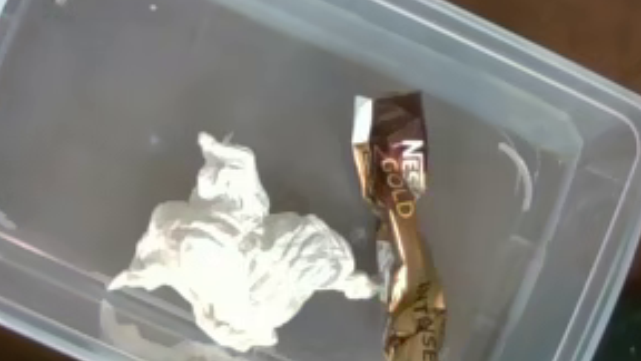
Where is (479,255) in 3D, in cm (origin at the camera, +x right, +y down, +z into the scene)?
(8.6, 4.0, 38.3)

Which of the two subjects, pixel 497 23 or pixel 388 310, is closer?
pixel 388 310

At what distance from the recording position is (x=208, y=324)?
0.36m

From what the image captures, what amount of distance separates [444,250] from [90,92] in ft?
0.68

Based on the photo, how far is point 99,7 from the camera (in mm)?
399

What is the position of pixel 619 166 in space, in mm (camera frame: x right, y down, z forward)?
(131, -6, 308)

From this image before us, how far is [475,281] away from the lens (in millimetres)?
382

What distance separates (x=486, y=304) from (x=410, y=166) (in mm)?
88

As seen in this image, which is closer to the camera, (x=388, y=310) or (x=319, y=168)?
(x=388, y=310)

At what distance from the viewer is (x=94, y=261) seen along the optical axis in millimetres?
388

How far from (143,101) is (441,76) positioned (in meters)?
0.16

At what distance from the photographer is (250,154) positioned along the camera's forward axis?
0.35 meters

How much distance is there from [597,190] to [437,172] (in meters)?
0.09

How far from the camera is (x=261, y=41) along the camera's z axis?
0.39 meters

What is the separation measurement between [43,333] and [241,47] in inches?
7.12

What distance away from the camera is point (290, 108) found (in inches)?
15.39

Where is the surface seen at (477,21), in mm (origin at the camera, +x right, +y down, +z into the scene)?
(63, -63, 293)

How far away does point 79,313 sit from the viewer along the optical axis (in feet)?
1.13

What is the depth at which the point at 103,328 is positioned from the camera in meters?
0.34

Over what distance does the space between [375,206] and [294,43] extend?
9.9 centimetres

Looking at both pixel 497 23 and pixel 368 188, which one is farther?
pixel 497 23
